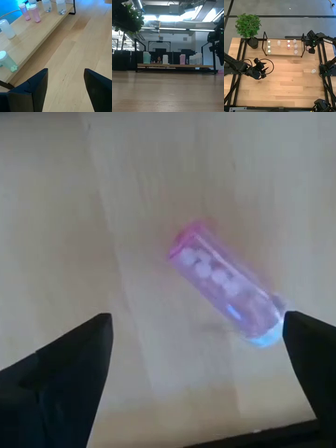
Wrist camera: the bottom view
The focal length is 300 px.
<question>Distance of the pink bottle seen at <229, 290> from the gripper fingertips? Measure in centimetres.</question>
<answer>5.1 cm</answer>
